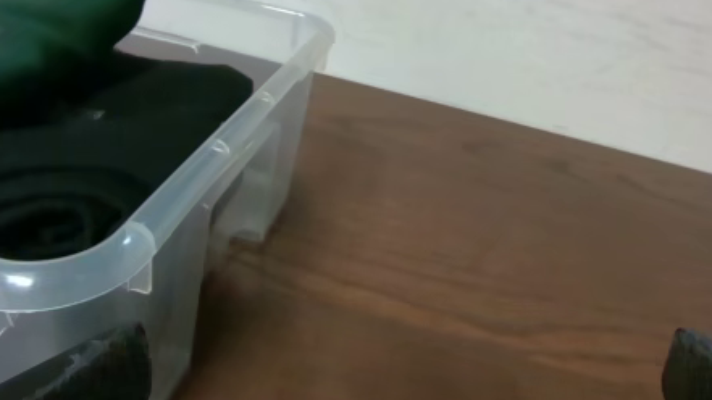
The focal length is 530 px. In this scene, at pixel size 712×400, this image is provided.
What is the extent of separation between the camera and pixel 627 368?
0.32 metres

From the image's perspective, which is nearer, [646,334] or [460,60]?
[646,334]

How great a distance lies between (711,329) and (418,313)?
8.54 inches

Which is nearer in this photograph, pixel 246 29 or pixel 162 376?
pixel 162 376

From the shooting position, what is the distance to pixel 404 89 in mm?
610

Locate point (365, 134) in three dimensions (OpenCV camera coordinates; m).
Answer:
(0.011, -0.065, 0.520)

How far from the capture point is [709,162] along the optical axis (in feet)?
1.85

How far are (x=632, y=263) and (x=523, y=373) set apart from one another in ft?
0.56

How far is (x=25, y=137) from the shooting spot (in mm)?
209

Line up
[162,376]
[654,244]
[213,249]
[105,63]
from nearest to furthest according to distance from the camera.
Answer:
[162,376]
[105,63]
[213,249]
[654,244]

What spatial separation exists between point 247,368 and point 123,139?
0.451 feet

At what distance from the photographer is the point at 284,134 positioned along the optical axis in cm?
33.2

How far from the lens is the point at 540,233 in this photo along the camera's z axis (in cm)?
42.7

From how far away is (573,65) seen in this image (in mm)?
544

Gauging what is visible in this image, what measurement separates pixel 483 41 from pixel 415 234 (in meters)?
0.27

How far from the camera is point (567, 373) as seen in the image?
1.017 ft

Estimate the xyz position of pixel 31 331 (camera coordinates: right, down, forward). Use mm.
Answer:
(-96, 39, 166)

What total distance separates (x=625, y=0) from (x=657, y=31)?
48 mm

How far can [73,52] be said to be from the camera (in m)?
0.25

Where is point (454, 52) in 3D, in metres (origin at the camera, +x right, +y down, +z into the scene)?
(0.110, -0.164, 0.568)

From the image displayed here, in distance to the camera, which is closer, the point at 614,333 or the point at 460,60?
the point at 614,333

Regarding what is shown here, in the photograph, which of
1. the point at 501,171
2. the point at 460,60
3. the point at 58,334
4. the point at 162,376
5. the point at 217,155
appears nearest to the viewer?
the point at 58,334

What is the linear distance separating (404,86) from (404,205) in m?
0.23
